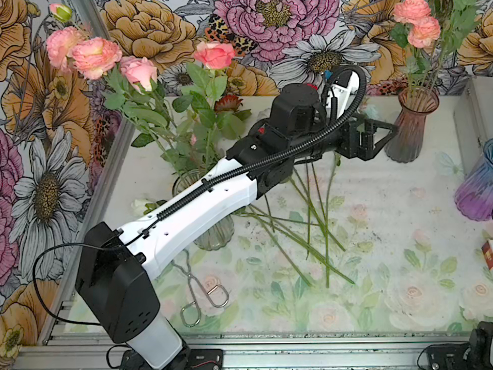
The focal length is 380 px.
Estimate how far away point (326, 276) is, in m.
0.877
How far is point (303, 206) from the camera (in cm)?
99.1
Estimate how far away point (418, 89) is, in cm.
96.6
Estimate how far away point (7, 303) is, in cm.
74.8
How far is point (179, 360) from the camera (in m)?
0.658
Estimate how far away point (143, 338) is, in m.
0.543
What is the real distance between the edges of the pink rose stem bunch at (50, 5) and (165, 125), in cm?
26.1
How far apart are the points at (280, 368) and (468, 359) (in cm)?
36.5
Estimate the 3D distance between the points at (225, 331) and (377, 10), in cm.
86.4
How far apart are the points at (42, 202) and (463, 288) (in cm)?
95.9
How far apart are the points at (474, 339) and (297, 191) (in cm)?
50.2
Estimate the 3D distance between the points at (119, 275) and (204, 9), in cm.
78.9
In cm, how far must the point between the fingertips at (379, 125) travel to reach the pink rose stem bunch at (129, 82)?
45.1
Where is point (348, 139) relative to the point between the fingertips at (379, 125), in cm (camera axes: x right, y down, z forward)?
-6.8, 2.4, -8.2
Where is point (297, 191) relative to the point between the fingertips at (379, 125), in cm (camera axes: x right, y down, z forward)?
-15.0, 16.8, 31.1
